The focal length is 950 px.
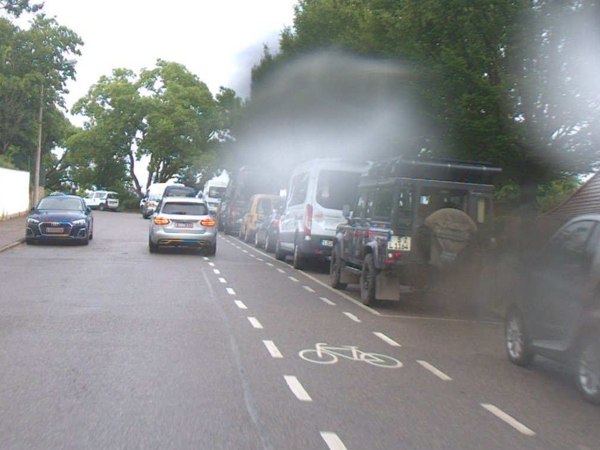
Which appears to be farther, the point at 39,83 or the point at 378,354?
the point at 39,83

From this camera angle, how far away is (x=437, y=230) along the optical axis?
551 inches

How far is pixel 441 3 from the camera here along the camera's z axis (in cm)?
1519

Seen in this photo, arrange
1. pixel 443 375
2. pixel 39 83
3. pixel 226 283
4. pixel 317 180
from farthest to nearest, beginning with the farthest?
1. pixel 39 83
2. pixel 317 180
3. pixel 226 283
4. pixel 443 375

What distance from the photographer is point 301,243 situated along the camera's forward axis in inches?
868

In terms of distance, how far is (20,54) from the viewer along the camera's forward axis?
5312 centimetres

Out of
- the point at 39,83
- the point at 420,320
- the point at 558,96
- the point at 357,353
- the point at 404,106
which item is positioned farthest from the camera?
the point at 39,83

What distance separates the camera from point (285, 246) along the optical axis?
2471 cm

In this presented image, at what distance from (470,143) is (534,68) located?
2208 mm

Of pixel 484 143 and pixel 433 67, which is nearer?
pixel 484 143

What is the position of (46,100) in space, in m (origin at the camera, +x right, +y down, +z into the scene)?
(-14.65, -6.86, 54.03)

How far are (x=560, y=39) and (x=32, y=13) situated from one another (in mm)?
47155

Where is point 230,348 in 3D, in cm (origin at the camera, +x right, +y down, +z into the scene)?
(-69, 118, 960)

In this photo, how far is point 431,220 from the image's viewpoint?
14044 mm

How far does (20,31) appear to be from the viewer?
53.2 m

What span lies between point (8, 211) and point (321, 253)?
26.4 metres

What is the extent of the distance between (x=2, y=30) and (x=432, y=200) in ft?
144

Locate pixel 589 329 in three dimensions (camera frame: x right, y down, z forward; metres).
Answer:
(2.47, 0.85, 8.48)

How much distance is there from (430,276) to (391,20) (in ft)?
14.1

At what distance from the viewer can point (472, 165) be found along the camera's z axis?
14193mm

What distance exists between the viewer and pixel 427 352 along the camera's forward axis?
34.6ft

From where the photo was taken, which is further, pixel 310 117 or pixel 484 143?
pixel 310 117

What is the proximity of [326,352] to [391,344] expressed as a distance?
1.32m
